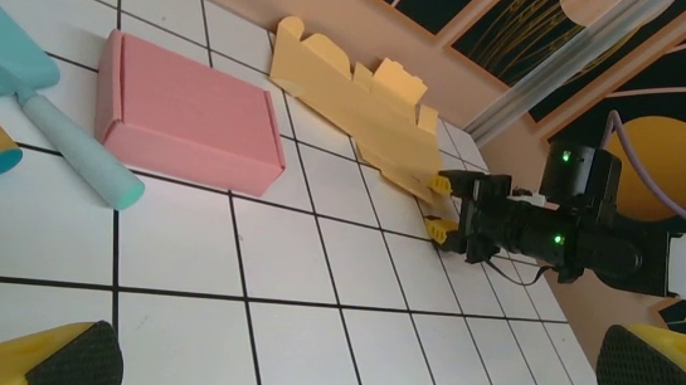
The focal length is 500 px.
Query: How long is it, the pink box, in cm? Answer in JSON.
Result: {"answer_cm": 16.1}
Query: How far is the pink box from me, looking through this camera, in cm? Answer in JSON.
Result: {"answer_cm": 39.1}
